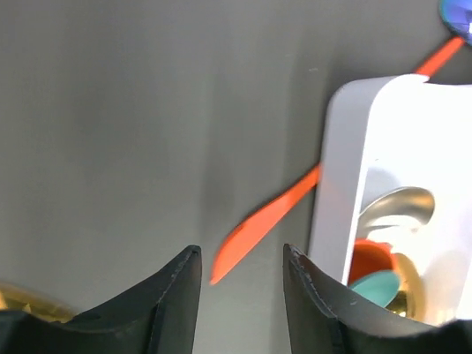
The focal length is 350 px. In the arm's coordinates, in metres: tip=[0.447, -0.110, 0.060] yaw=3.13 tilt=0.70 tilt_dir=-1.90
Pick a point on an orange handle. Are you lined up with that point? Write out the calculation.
Orange handle: at (256, 226)
Spot straight below the gripper: (224, 231)
Offset right in the image ≈ 0.017 m
Offset up in the image ≈ 0.002 m
Image right, in the arm's axes = (cos(yaw), sin(yaw)) = (cos(3.13), sin(3.13)) = (-1.000, 0.012)
Image up, in the arm's axes = (-sin(yaw), cos(yaw)) = (-0.012, -1.000)
Move = offset right × image right + offset up × image up = 0.017 × (-1.000, 0.012) + 0.002 × (-0.012, -1.000) = (-0.017, -0.002) m
New position = tip + move = (0.447, -0.110) + (-0.017, -0.002) = (0.430, -0.112) m
Length of the move = √((-0.017)² + (-0.002)²) = 0.017 m
Lined up (within 0.02 m)? 0.017 < 0.02, so yes
